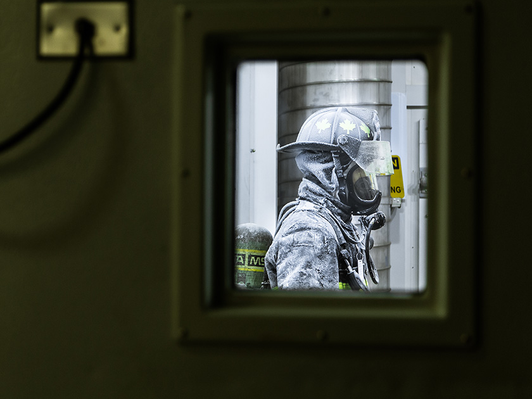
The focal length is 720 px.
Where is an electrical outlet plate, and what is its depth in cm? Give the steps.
Position in the image: (92, 10)
Edges: (37, 28), (132, 25)
Size in the image = √((132 - 37)² + (28 - 25)²) = 95 px
Physical size ≈ 11.5 cm
Depth = focal length × physical size / size in the image = 720 × 11.5 / 95 = 87.2 cm
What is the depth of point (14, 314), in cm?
87.0
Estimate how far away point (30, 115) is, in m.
0.871
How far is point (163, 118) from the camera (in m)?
0.866
